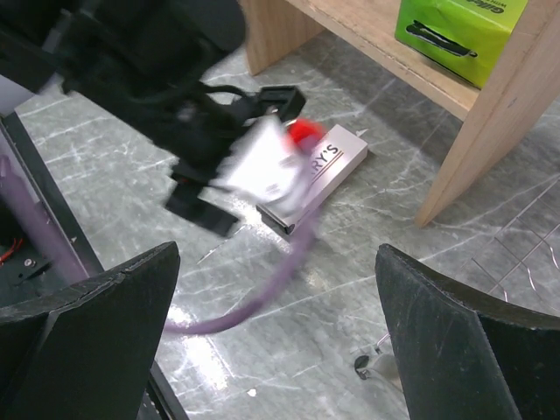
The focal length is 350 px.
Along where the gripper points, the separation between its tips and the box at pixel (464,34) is 176 millimeters.
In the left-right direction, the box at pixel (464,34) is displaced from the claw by 133 millimeters right.
